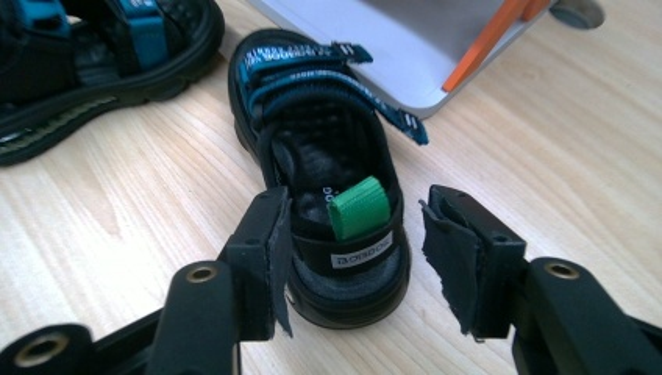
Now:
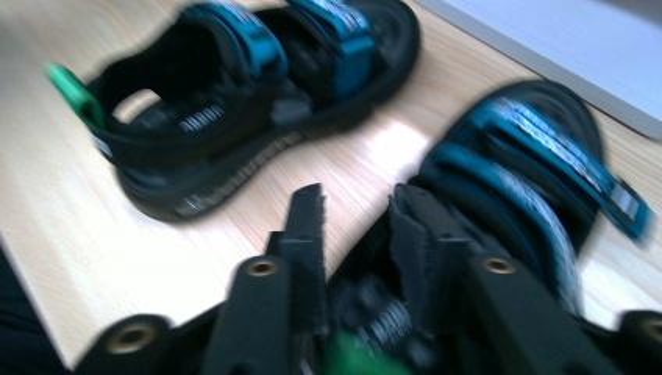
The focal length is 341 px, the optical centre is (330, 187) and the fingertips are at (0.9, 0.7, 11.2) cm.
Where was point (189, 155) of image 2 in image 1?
out of view
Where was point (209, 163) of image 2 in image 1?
[14, 110]
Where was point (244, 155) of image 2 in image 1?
[52, 107]
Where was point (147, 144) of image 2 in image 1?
out of view
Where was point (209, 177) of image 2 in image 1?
[13, 122]
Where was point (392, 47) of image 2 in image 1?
[195, 29]
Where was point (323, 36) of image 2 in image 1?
[118, 12]
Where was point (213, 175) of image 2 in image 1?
[17, 121]
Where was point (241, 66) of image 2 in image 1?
[16, 20]
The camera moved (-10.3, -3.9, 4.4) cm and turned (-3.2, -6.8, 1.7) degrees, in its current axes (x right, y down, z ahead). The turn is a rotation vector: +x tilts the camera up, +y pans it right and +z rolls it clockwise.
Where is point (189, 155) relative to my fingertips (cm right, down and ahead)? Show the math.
Same point in image 1: out of view, so can't triangulate
Estimated depth ≈ 15.3 cm
Right of the camera = (x - centre x) · depth / focal length = (189 - 330) · 15.3 / 341 = -6.3 cm
Down from the camera = (y - centre y) · depth / focal length = (155 - 187) · 15.3 / 341 = -1.4 cm
From the fingertips = (right, down, depth) - fingertips = (-6.3, -1.4, 15.3) - (0.9, 0.7, 11.2) = (-7.2, -2.1, 4.1) cm
Would closing now pinch that exact spot? no
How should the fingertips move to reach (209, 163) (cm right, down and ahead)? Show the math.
Same point in image 1: (14, 110)
Lens distortion: small
Without the rotation = (14, 110) rotated by (3.2, 6.8, -1.7) degrees = (77, 106)
Parallax in x = 77 - 209 = -132 px
Pixels from centre = 77 - 330 = -253 px
Depth = (focal length · move right - pixels from centre · move ahead) / parallax = (341 · (-10.3) - (-253) · 4.4) / (-132) = (-3512.3 - (-1113.2)) / (-132) = -2399.1 / (-132) = 18.2 cm
Right of the camera = (x - centre x) · depth / focal length = (209 - 330) · 18.2 / 341 = -6.5 cm
Down from the camera = (y - centre y) · depth / focal length = (163 - 187) · 18.2 / 341 = -1.3 cm
From the fingertips = (right, down, depth) - fingertips = (-6.5, -1.3, 18.2) - (0.9, 0.7, 11.2) = (-7.4, -2.0, 7.0) cm
Would closing now pinch that exact spot? no
